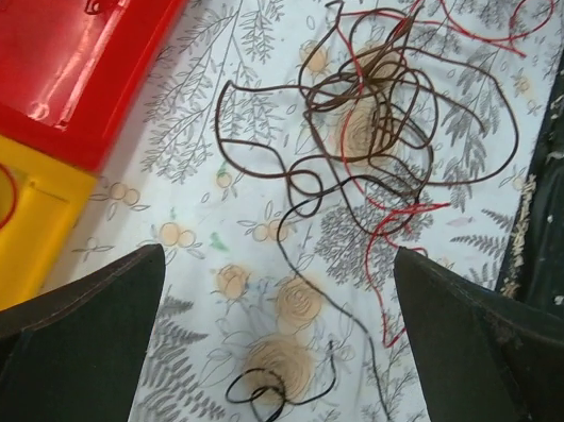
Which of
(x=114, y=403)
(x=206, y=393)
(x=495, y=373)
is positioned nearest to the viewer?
(x=495, y=373)

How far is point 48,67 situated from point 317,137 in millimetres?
154

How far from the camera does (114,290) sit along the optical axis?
0.11 meters

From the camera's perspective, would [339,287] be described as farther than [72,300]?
Yes

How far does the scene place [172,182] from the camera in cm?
23.4

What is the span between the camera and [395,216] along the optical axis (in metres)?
0.25

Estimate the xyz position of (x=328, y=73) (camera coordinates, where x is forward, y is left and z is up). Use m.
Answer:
(0.248, -0.028, 0.082)

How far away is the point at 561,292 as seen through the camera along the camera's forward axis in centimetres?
26.7

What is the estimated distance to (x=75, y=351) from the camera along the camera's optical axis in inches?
3.41

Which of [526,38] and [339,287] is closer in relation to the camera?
[339,287]

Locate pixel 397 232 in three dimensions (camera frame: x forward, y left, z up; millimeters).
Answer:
(250, -69, -13)

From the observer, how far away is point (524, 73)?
265 millimetres

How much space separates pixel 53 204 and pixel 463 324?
17.7 centimetres

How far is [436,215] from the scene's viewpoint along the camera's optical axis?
254 millimetres

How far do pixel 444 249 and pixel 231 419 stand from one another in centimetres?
15.9

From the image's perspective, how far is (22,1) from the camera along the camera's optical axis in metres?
0.22

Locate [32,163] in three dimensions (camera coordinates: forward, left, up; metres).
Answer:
(0.176, 0.106, 0.020)

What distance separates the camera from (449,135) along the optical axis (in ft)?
0.84

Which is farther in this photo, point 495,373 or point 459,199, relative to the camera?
point 459,199

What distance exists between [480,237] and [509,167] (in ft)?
0.16

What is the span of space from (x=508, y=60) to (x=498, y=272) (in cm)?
13.6

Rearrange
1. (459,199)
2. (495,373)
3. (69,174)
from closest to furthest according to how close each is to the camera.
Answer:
1. (495,373)
2. (69,174)
3. (459,199)
